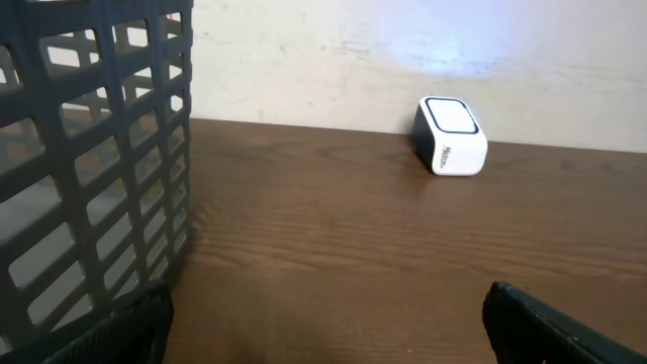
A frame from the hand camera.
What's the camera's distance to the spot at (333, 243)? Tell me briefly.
Along the camera's viewing axis, the spot at (333, 243) is 35.2 centimeters out.
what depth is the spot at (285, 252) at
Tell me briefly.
The camera sees the spot at (285, 252) at a depth of 33.3 centimeters.
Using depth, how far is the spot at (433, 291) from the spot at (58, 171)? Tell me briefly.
The distance of the spot at (433, 291) from the spot at (58, 171) is about 29.7 centimeters.
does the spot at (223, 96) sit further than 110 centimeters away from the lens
no
